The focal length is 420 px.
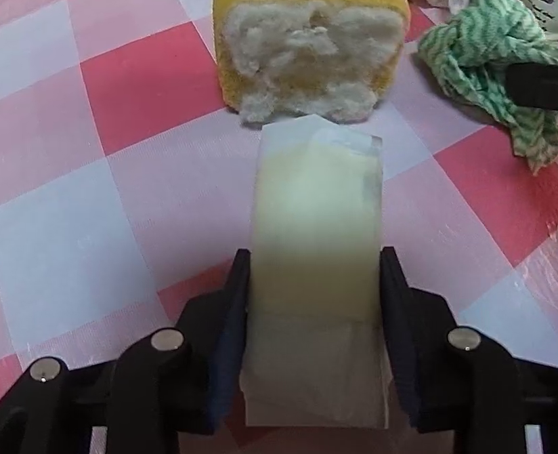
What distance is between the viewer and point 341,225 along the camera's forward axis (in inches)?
4.44

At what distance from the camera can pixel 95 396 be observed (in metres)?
0.073

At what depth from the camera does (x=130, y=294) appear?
0.432ft

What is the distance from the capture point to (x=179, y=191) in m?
0.146

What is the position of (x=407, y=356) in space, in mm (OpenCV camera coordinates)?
(26, 28, 81)

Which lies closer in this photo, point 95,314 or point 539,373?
point 539,373

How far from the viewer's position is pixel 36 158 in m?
0.147

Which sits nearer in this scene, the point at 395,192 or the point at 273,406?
the point at 273,406

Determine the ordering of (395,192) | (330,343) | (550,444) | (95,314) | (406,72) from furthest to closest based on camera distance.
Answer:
(406,72)
(395,192)
(95,314)
(330,343)
(550,444)

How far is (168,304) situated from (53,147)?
3.17 inches

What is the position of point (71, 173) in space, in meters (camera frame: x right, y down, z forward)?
(-0.080, -0.018, 0.146)

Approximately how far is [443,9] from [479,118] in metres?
0.074

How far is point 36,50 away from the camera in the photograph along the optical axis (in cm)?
16.9

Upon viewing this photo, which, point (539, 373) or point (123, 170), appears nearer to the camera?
point (539, 373)

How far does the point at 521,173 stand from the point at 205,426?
0.156 metres

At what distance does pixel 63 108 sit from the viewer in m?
0.157

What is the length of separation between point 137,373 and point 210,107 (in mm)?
116

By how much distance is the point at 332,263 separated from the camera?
0.355ft

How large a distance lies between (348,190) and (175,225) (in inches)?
2.41

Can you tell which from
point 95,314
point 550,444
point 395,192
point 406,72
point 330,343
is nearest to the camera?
point 550,444

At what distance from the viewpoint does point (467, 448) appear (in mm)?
53

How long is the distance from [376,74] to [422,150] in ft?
0.131

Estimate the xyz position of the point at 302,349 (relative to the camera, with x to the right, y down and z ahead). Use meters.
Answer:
(0.005, 0.030, 0.100)
